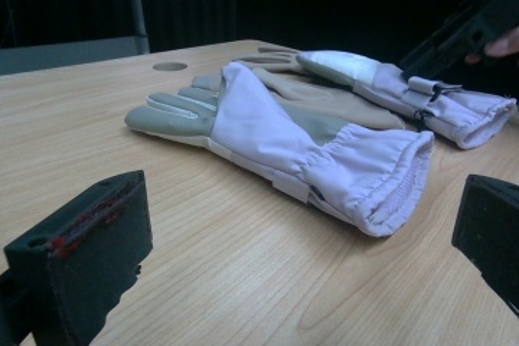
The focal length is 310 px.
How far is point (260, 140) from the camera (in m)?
0.215
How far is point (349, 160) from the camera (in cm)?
18.9
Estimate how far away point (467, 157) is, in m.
0.274
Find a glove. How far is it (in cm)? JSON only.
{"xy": [464, 114], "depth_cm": 28.0}
